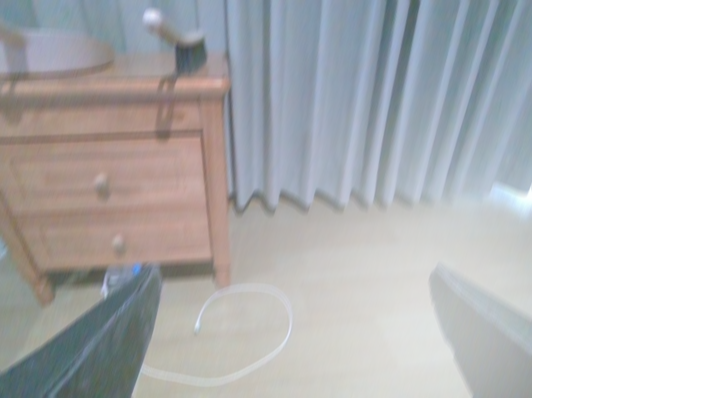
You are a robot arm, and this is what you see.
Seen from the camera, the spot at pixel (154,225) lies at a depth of 677 mm.
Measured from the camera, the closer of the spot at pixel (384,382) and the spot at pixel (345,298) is the spot at pixel (384,382).
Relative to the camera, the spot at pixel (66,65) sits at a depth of 566 mm.
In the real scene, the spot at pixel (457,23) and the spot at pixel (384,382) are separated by 850 mm, point to point.
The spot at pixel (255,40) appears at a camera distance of 823 mm.
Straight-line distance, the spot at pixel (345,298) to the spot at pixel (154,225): 486 mm.
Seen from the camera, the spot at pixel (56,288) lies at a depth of 823 mm.
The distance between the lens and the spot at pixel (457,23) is 814 mm.
